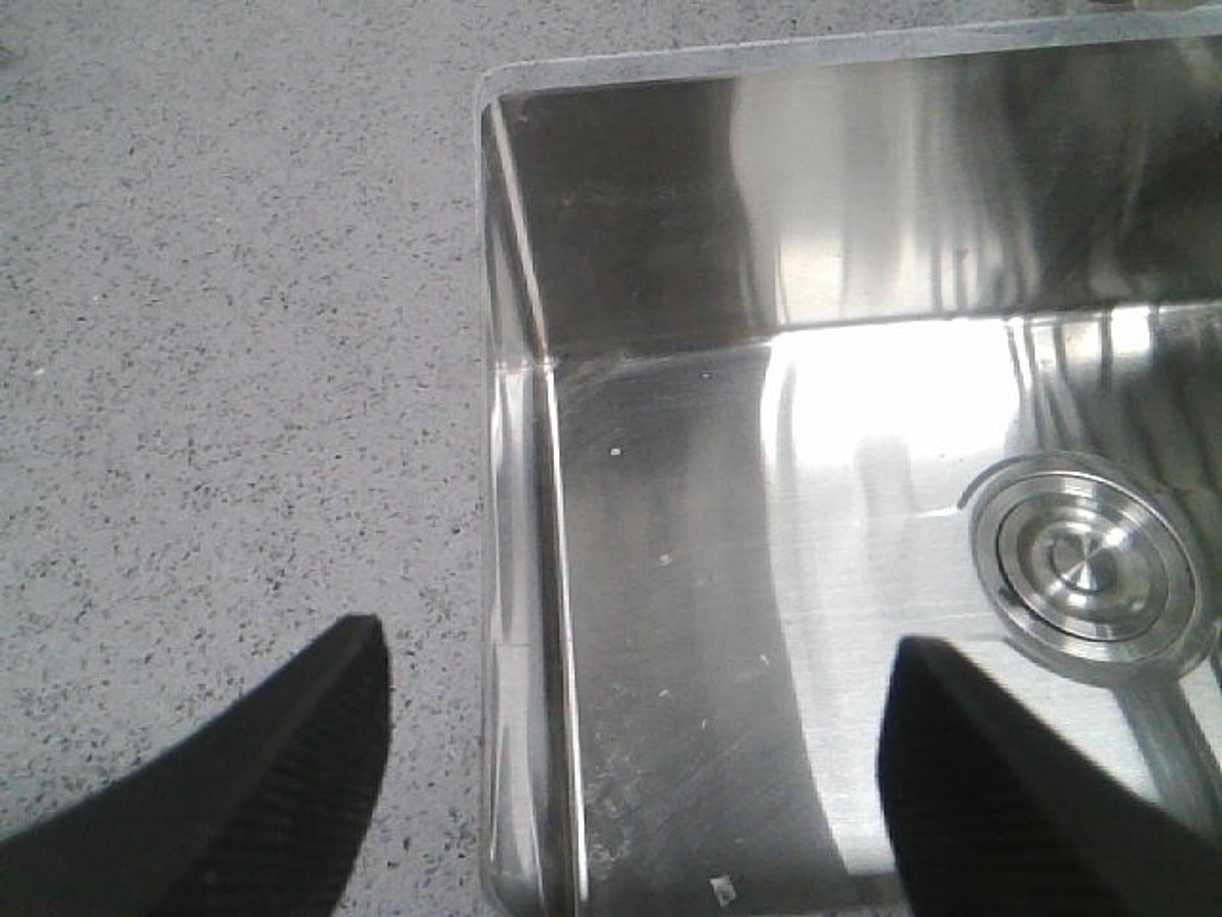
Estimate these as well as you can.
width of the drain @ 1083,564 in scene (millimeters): 114
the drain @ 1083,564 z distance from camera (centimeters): 50
